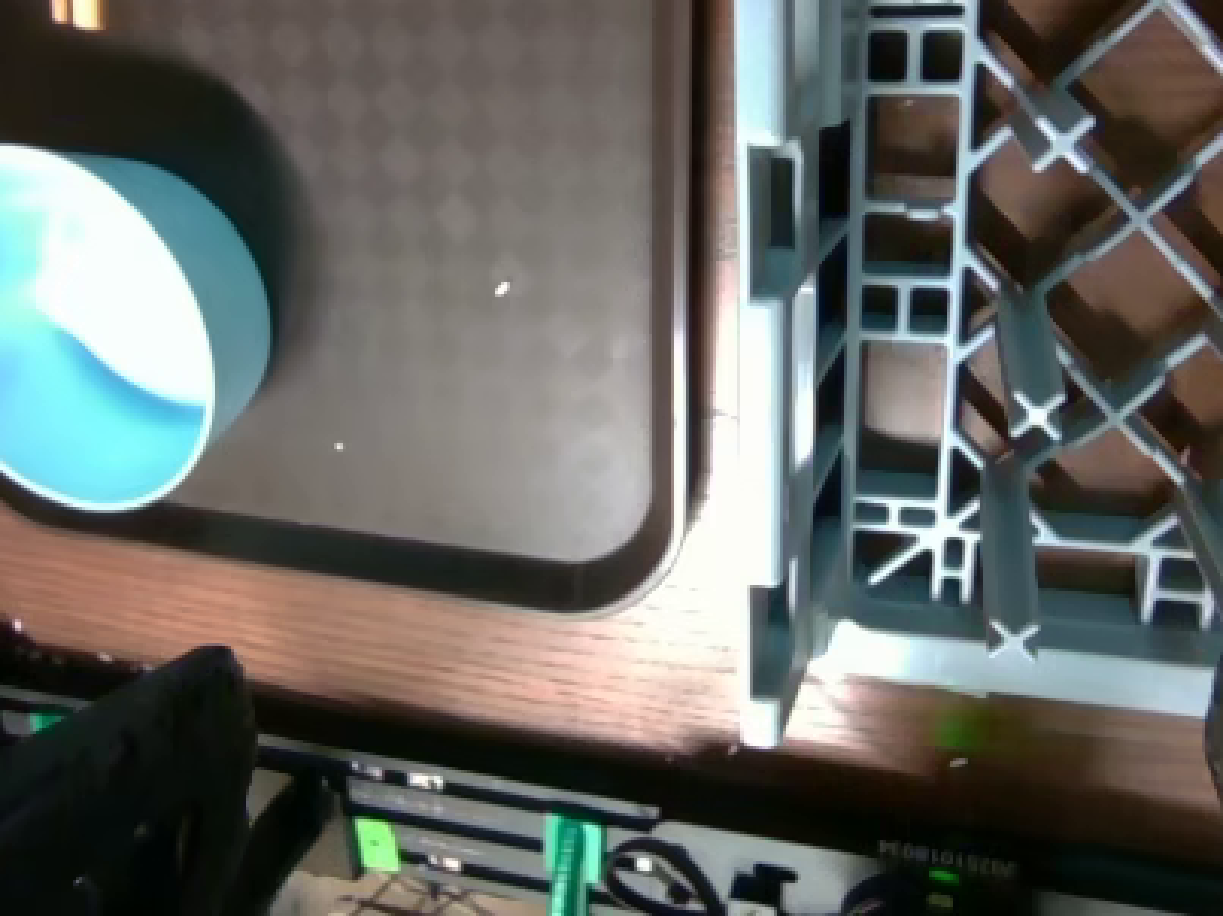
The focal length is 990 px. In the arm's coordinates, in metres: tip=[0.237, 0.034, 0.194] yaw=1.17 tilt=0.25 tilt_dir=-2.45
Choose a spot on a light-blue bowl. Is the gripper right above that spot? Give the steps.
Light-blue bowl: pixel (65, 247)
Where the gripper would land: (864, 284)
Gap right in the picture: about -0.277 m
Gap up in the picture: about -0.005 m, after correcting for the viewing angle (in raw pixels, the point is above the landing spot)
Picture right, in the arm's axes = (cos(yaw), sin(yaw)) = (cos(1.17), sin(1.17)) = (0.390, 0.921)
Picture up, in the arm's axes = (-sin(yaw), cos(yaw)) = (-0.921, 0.390)
Move = gap right * picture right + gap up * picture up = -0.277 * (0.390, 0.921) + (-0.005) * (-0.921, 0.390) = (-0.103, -0.257) m
Target = tip + move = (0.237, 0.034) + (-0.103, -0.257) = (0.134, -0.223) m
Length of the move = sqrt((-0.103)^2 + (-0.257)^2) = 0.277 m
Lined up (within 0.02 m)? 0.277 >= 0.02, so no
